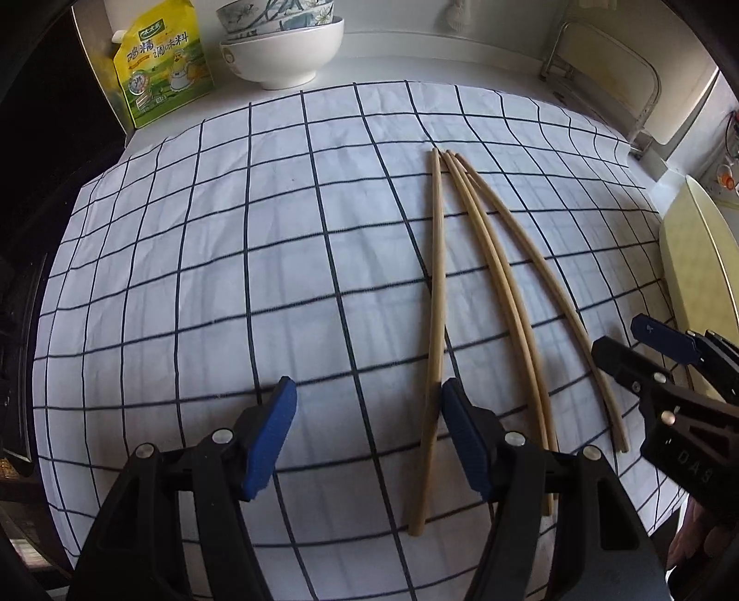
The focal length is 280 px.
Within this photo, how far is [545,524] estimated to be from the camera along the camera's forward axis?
0.317ft

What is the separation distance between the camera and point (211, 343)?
13.0 centimetres

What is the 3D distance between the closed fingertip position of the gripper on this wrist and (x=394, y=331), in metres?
0.028

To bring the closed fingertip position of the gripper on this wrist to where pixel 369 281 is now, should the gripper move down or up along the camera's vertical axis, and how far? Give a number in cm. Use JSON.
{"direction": "up", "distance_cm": 4.9}

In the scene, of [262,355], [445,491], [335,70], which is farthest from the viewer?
[335,70]

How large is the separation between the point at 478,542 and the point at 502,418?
6.6cm

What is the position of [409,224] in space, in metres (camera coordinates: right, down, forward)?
(0.024, -0.050, 0.159)

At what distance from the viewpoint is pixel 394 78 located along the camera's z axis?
24.8 cm

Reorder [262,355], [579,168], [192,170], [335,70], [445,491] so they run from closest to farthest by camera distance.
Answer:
1. [445,491]
2. [262,355]
3. [192,170]
4. [579,168]
5. [335,70]

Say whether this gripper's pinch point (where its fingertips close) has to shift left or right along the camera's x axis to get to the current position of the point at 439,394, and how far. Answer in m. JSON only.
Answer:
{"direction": "right", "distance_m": 0.032}

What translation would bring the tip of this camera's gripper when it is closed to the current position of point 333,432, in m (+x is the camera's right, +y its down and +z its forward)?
(-0.015, 0.019, -0.013)

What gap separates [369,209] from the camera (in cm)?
16.2

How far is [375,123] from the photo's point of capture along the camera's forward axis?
194 mm

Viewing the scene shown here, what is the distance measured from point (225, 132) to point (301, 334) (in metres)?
0.193

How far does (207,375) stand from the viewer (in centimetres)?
12.4

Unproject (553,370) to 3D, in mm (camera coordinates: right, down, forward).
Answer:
(101, 33, 130)

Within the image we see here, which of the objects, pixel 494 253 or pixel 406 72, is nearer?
pixel 494 253

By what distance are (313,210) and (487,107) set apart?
0.667 feet

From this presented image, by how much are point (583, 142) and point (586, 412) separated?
0.299 m

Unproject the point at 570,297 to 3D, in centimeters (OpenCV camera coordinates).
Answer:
(12.7, -0.9, 14.6)

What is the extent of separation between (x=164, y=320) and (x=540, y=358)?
0.212m

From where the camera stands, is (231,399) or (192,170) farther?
(192,170)

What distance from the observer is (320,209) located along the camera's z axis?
0.527 ft

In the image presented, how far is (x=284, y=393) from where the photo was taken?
0.105 m

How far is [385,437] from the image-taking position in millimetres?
117

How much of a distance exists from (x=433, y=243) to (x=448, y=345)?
2.28 inches

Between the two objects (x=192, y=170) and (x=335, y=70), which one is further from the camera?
(x=335, y=70)
